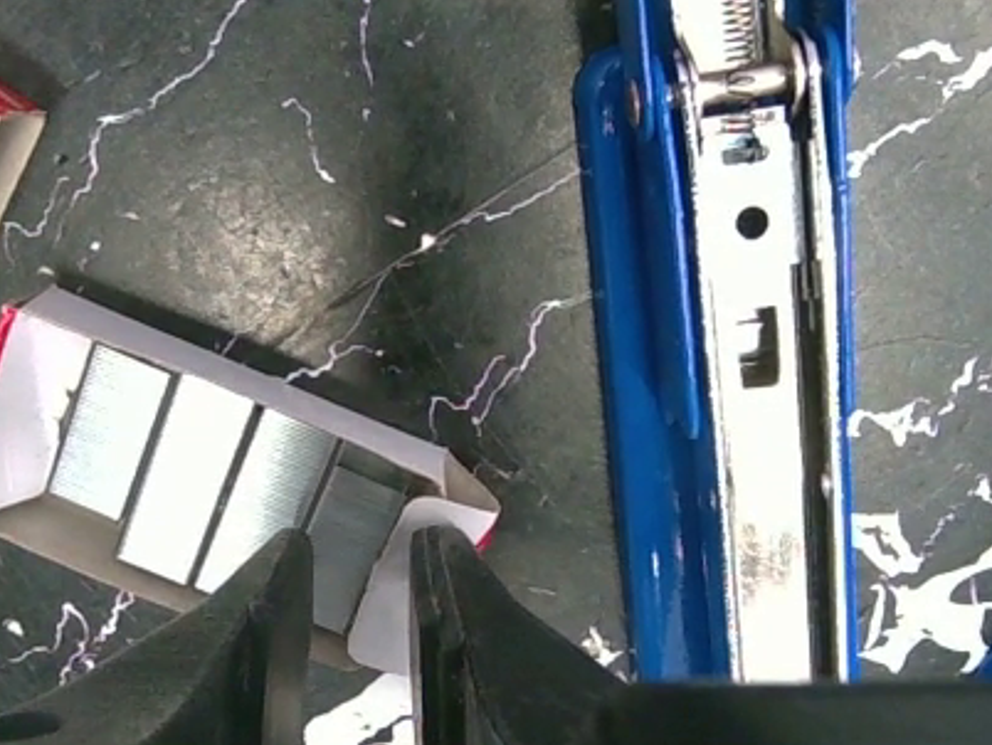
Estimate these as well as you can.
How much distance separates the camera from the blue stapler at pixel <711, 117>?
11.2 centimetres
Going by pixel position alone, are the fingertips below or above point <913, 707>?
Above
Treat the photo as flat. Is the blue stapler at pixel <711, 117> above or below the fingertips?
Above
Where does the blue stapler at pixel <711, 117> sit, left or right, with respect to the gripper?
Right
